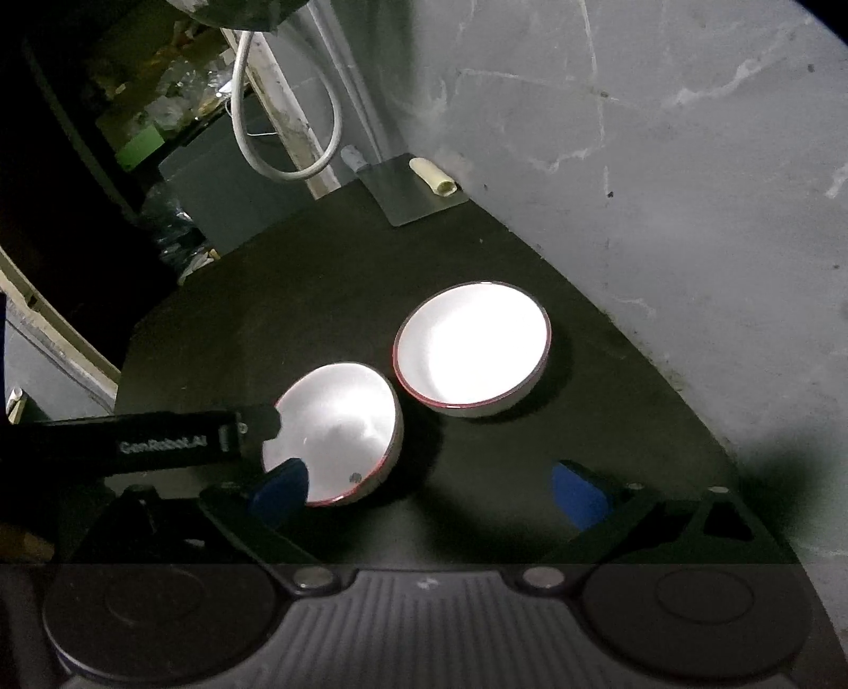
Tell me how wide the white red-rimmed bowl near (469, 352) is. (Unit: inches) approx. 3.3 inches
